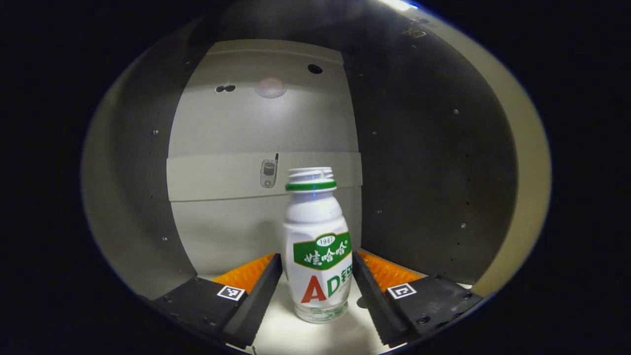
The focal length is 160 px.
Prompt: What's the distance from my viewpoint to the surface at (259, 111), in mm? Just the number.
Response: 241

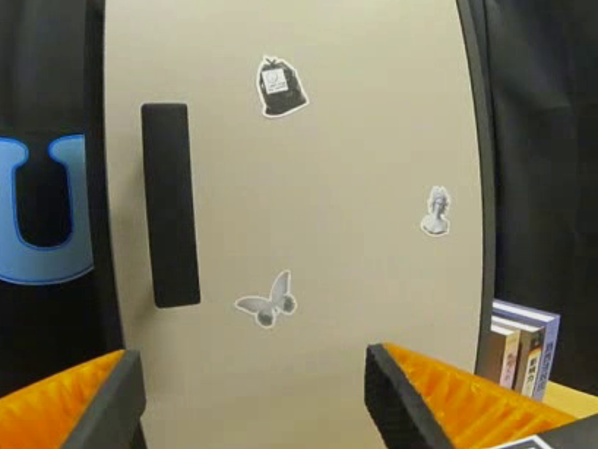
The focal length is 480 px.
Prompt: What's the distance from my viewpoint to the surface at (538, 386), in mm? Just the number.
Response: 664

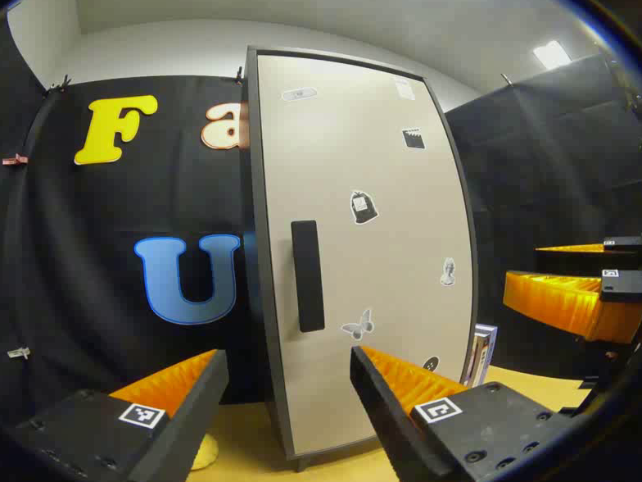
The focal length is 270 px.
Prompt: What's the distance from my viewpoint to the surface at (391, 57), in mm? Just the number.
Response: 1366

